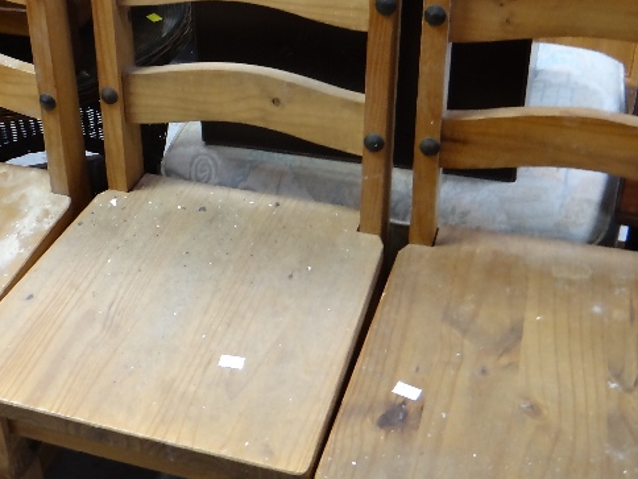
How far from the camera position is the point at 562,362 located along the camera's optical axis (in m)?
1.17

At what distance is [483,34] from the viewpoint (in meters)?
1.19

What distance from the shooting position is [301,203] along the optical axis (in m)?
1.40

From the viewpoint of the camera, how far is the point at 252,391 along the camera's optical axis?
113 cm

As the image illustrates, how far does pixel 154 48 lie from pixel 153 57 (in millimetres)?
21

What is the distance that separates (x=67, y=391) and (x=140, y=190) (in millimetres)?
389

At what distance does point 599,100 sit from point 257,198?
0.58 metres

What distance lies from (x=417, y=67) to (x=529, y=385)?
20.4 inches

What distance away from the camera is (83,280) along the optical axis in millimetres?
1269

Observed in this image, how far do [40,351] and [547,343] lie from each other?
0.60 metres

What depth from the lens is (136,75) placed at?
1.33m

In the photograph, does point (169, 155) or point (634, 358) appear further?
point (169, 155)

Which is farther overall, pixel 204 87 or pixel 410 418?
pixel 204 87

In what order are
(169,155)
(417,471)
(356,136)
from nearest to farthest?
(417,471) → (356,136) → (169,155)

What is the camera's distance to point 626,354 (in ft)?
3.88

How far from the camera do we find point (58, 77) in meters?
1.33

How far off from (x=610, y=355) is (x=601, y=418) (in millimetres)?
100

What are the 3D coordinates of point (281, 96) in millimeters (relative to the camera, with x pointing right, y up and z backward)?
(-49, 185, -1275)

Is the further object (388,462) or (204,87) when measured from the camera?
(204,87)

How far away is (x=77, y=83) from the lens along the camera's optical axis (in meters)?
1.52

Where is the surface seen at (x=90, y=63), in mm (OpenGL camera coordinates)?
(-382, 293, -1619)

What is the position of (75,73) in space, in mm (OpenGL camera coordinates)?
(-374, 255, -1489)

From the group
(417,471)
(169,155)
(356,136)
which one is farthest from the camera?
(169,155)
